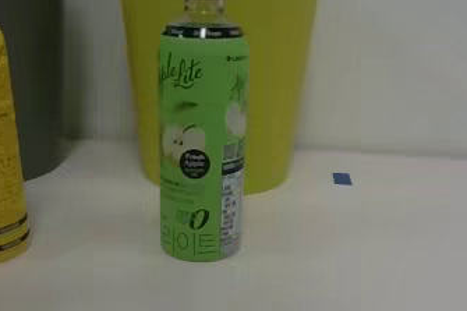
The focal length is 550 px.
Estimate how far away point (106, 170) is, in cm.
59.8
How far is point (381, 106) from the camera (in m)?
0.683
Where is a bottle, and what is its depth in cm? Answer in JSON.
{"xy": [204, 70], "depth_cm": 35.2}
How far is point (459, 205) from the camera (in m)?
0.551
